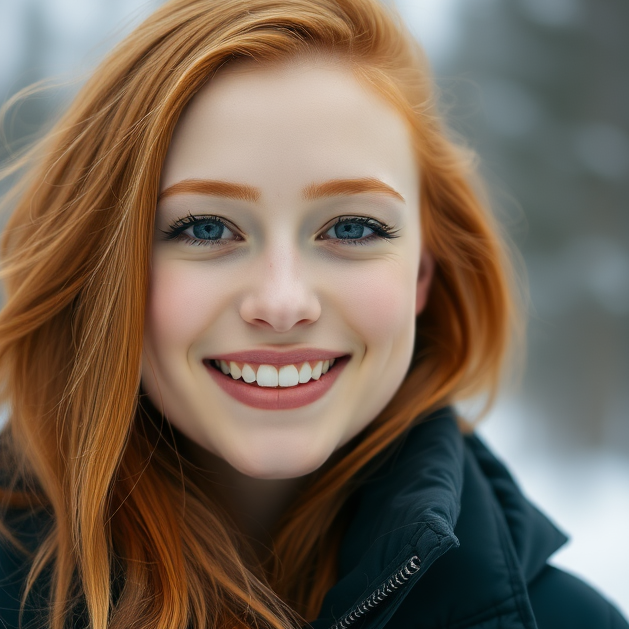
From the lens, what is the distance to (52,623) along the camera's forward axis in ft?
2.78

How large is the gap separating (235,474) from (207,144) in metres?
0.40

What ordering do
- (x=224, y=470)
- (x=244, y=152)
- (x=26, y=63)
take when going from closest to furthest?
(x=244, y=152) < (x=224, y=470) < (x=26, y=63)

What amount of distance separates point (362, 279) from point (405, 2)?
8.59 ft

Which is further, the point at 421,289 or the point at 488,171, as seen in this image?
the point at 488,171

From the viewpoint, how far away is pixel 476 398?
123 cm

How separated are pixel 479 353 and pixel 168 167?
491 millimetres

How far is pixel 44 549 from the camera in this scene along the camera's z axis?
915mm

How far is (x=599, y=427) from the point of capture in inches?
140

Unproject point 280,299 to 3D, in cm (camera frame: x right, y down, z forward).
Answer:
(-3, -1, 84)

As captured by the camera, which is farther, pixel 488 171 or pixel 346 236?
pixel 488 171

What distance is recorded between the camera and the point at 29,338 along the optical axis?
101 centimetres

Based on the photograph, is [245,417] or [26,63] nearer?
[245,417]

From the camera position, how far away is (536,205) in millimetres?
3705

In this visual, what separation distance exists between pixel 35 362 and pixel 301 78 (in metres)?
0.45

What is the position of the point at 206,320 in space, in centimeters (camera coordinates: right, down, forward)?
(-11, 1, 87)

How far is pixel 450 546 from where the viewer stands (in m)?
0.83

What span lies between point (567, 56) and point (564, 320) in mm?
1087

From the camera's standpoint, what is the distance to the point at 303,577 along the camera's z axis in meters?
1.02

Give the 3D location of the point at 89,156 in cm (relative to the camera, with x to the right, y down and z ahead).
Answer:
(-25, -18, 96)

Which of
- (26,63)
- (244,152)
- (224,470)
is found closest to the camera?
(244,152)

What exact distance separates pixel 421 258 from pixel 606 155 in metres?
2.90

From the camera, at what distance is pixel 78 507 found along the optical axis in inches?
35.6
